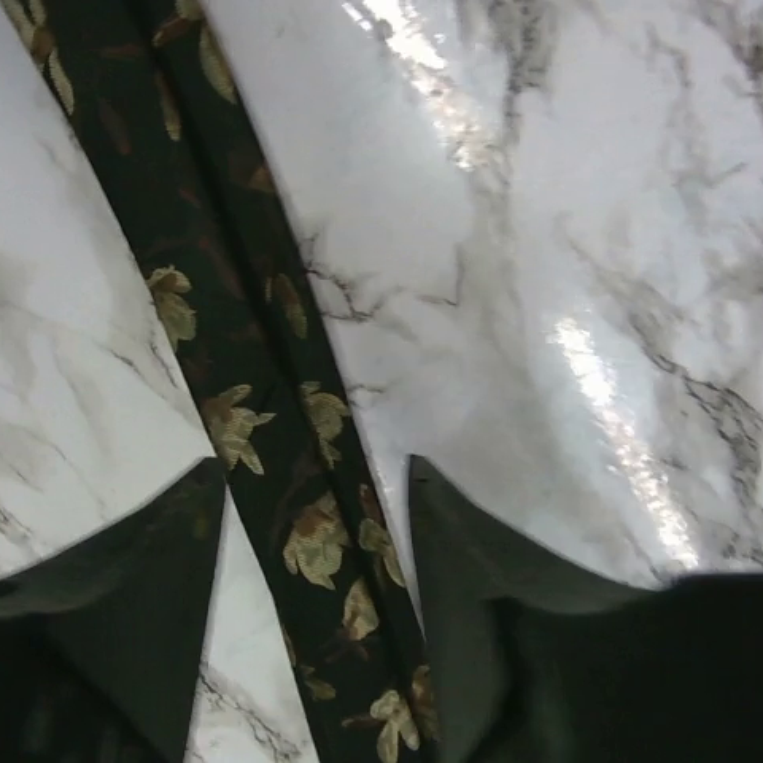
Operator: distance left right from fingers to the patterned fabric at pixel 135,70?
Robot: left by 5.1 centimeters
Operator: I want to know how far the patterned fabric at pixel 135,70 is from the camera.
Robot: approx. 17.6 centimeters
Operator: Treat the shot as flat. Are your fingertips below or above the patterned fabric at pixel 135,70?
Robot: below
